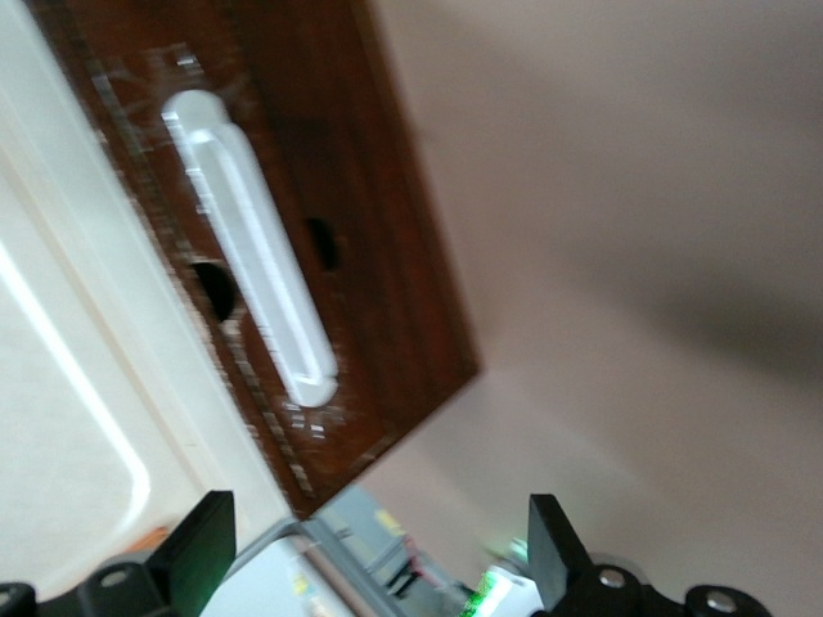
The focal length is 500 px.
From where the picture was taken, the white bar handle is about 0.301 m away.
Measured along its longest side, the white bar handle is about 0.210 m.
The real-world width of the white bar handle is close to 0.038 m.
